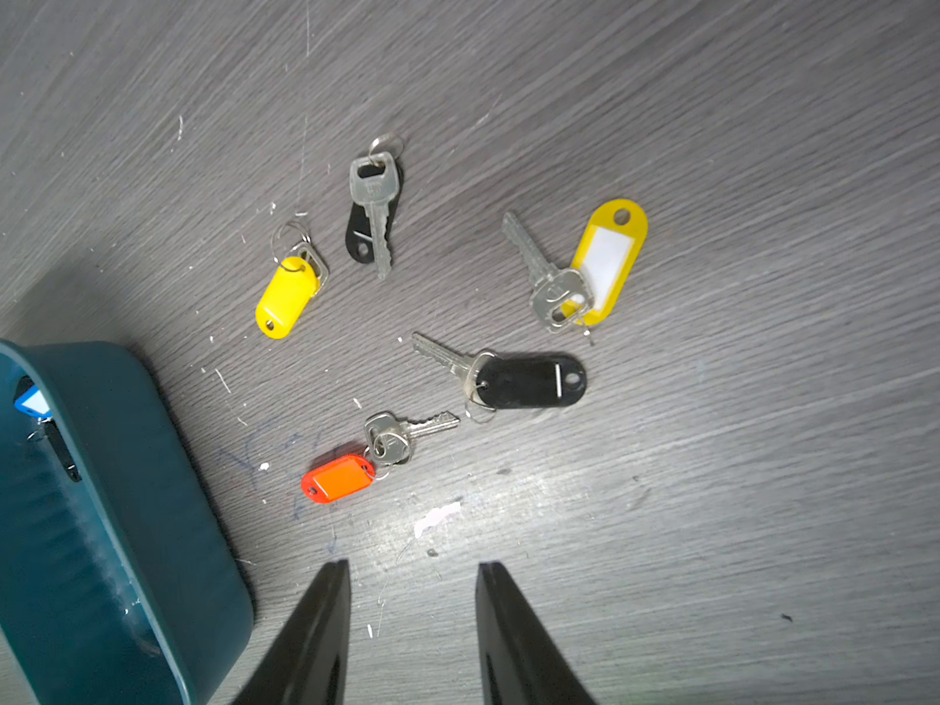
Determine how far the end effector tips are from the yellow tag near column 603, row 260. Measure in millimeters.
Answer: 133
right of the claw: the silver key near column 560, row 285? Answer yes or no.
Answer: Yes.
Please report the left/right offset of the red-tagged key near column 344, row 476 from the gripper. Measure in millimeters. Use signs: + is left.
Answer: 48
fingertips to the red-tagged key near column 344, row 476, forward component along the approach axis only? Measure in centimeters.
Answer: 11.1
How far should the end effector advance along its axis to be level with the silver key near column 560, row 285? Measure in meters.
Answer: 0.104
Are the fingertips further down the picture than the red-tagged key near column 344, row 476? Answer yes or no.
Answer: Yes.
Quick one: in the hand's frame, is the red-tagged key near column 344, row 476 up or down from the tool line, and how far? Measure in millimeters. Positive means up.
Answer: -72
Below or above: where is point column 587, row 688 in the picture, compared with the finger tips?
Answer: Below.
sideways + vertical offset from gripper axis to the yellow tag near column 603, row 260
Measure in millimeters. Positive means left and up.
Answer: (-73, 47)
